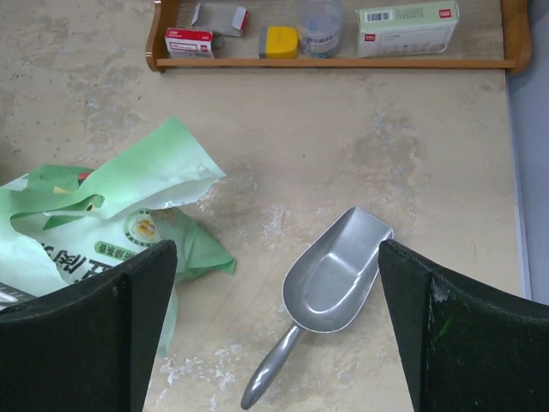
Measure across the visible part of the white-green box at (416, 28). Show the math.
Real size ≈ 11.3 cm
Edge pixels: (358, 35), (456, 25)
Apparent size = sqrt((456 - 358)^2 + (35 - 25)^2) = 99 px
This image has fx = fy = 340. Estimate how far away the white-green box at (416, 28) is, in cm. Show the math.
Distance from the camera = focal length * real size / apparent size = 340 * 11.3 / 99 = 38.8 cm
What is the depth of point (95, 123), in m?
0.492
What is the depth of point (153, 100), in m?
0.489
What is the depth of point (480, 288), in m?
0.089
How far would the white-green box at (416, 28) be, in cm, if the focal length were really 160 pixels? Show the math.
Distance from the camera = focal length * real size / apparent size = 160 * 11.3 / 99 = 18.3 cm
